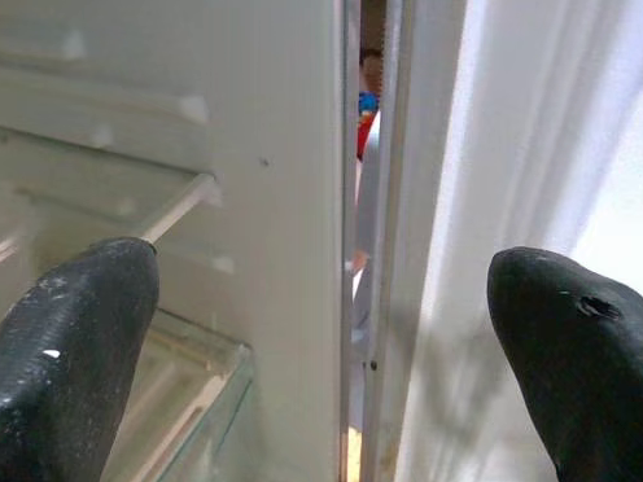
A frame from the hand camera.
> How big is the depth gap between the spot at (281, 189) and the spot at (576, 299)?
[a] 25.0 cm
[b] 13.6 cm
a
> What's the spatial distance between the spot at (323, 109) and the spot at (88, 391)?
[a] 45.4 cm
[b] 23.0 cm
b
> depth from camera for the spot at (235, 188)
[a] 34.3 cm
[b] 13.0 cm
[c] 21.2 cm
[d] 8.0 cm
a
> Which of the spot at (88, 391) and the spot at (427, 347) is at the front, depth-wise?
[a] the spot at (427, 347)
[b] the spot at (88, 391)
b
> How far back from the lens is the spot at (367, 200)?
[a] 17.3 cm
[b] 60.4 cm
[c] 32.3 cm
[d] 112.9 cm
c
> For this image, is the spot at (323, 109) less than 14 cm away from the camera?
[a] No
[b] Yes
a
